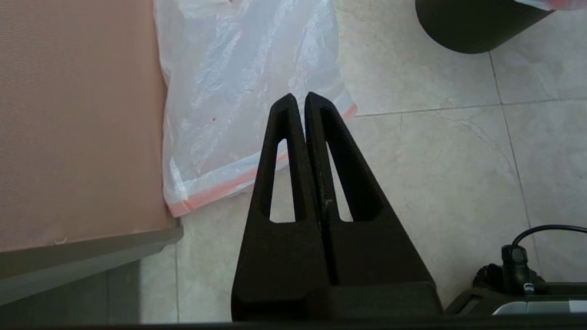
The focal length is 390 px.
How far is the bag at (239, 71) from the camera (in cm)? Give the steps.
Real size ≈ 26.8 cm
Opposite edges: (164, 75), (336, 66)
Apparent size = sqrt((336 - 164)^2 + (75 - 66)^2) = 172 px
Depth = focal length * real size / apparent size = 390 * 26.8 / 172 = 60.8 cm
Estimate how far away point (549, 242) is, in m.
0.657
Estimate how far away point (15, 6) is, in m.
0.276
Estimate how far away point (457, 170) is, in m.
0.684
